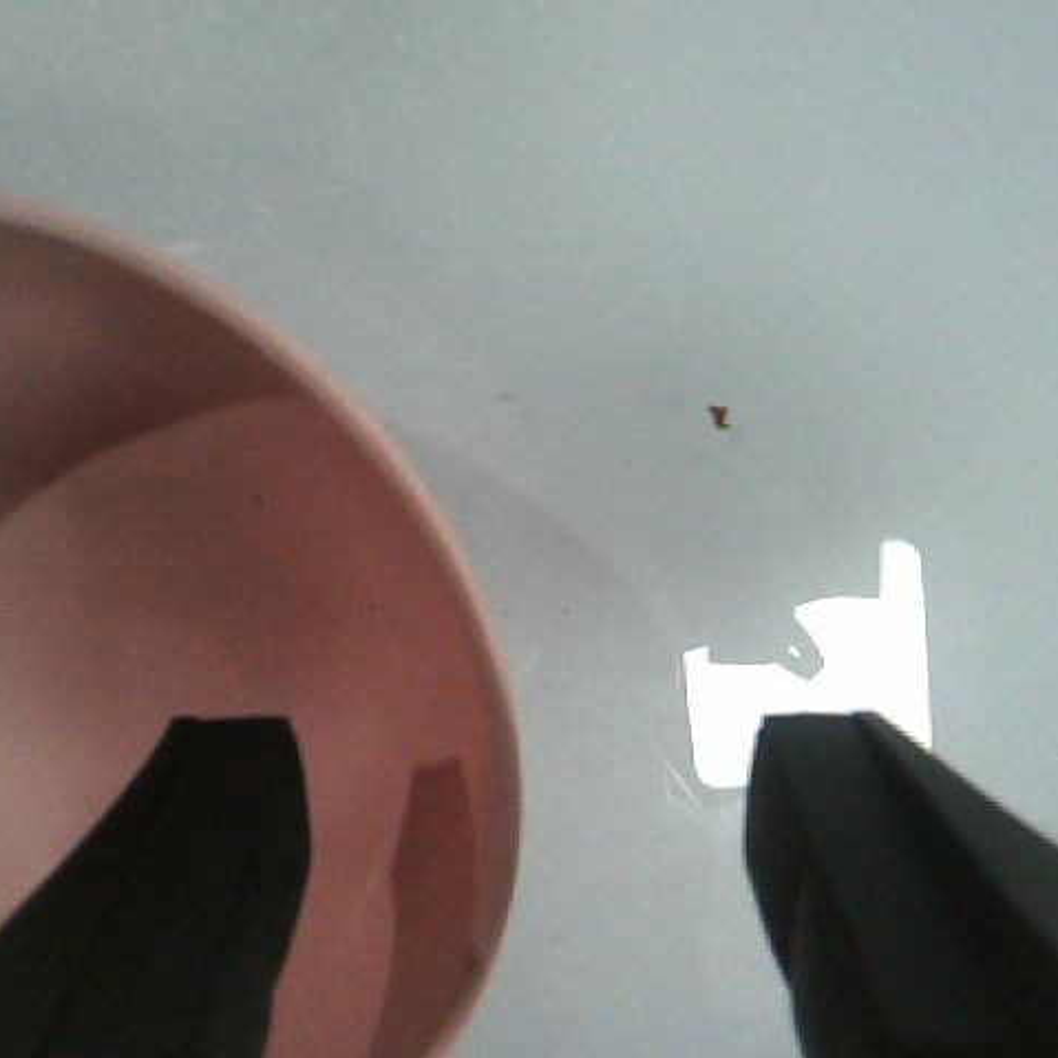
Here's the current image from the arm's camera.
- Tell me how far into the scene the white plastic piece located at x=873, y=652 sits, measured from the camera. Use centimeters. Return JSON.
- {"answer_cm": 17.7}
